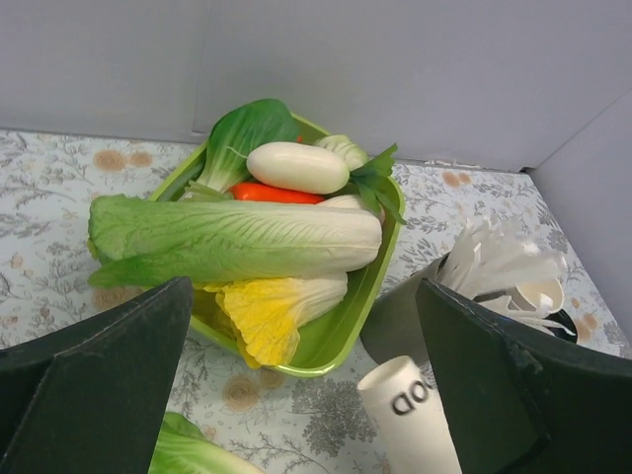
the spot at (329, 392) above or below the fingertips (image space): below
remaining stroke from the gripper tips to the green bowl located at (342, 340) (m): 0.111
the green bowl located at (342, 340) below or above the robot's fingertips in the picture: below
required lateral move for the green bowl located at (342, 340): right
